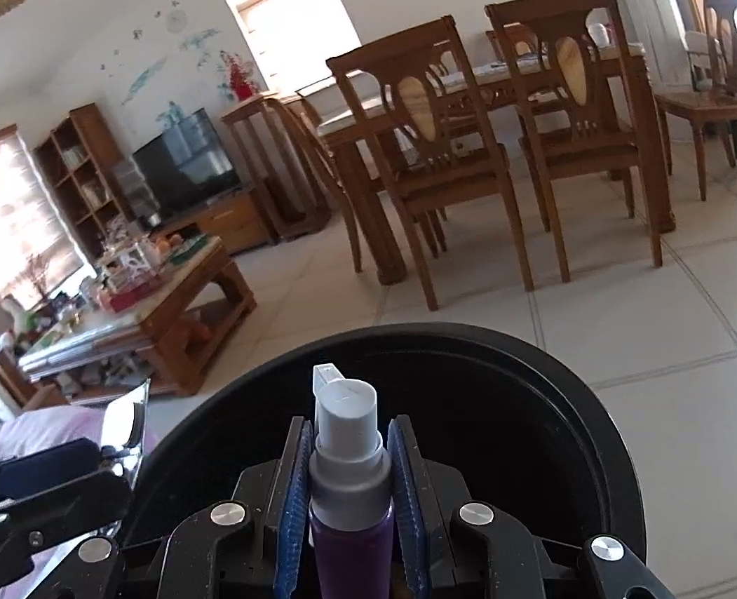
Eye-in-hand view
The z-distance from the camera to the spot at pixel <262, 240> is 10.8 ft.
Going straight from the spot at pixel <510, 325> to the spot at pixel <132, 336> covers 5.0 ft.
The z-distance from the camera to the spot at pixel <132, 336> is 5.4 ft.
